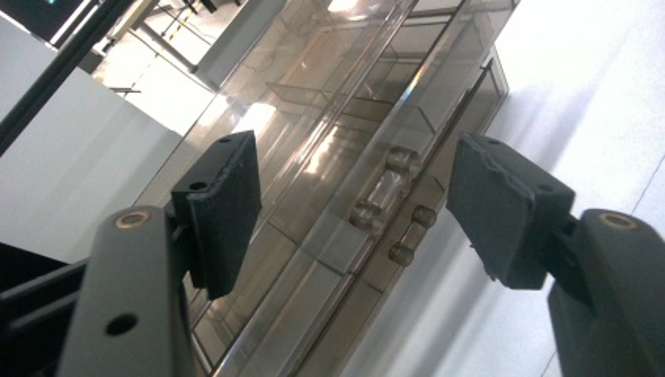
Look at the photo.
Point to any box, then give the depth in cm. It may not be in the frame, in which case answer 'skip'.
(330, 117), 14.1 centimetres
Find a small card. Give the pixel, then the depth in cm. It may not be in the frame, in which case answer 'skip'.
skip
